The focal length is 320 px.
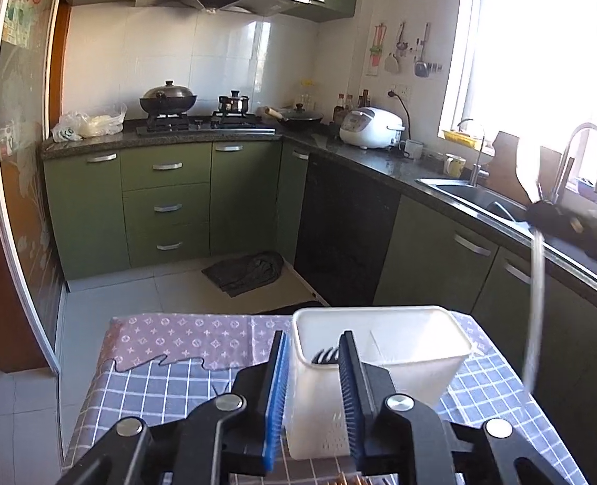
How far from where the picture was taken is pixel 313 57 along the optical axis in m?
2.12

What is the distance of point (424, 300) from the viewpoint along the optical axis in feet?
3.39

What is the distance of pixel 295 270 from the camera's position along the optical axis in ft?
6.02

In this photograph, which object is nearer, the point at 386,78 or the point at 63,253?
the point at 63,253

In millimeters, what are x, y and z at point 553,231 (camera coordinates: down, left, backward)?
(-9, -145, -143)

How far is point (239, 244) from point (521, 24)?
2002mm

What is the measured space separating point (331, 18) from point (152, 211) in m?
1.71

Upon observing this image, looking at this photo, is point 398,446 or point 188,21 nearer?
point 398,446

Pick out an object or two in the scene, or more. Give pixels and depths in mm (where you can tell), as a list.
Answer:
- white plastic utensil holder (384, 355)
- small table (188, 391): 337 mm

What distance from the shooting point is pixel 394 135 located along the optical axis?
157.4cm

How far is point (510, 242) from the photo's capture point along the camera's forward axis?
2.391 ft

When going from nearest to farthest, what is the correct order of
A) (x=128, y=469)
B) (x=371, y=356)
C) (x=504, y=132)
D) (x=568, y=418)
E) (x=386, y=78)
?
(x=128, y=469) → (x=371, y=356) → (x=568, y=418) → (x=504, y=132) → (x=386, y=78)

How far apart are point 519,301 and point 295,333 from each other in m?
0.77

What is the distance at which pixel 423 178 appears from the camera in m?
1.16

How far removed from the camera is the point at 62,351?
111.7cm

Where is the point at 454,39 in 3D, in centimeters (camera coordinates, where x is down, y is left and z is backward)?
(-105.2, -77.5, -127.2)

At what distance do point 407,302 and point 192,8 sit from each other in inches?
80.75

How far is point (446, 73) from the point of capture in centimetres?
136.9
